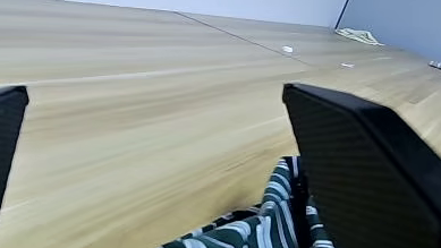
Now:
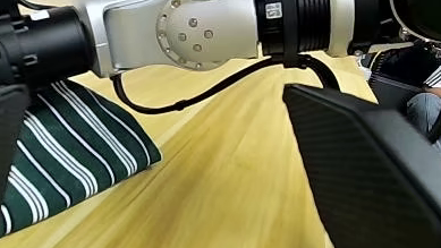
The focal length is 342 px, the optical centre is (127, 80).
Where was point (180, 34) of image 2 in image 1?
hidden
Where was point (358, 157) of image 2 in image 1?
on the gripper
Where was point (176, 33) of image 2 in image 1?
hidden
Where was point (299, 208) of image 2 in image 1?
out of view
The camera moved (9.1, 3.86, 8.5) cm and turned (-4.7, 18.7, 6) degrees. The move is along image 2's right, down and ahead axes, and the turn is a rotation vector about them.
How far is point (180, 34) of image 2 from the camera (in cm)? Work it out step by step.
Same point in image 1: hidden, so can't triangulate
Estimated depth: about 22.0 cm
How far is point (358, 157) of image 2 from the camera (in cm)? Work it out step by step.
Same point in image 1: it moves with the camera, so can't triangulate
Estimated depth: about 6.3 cm
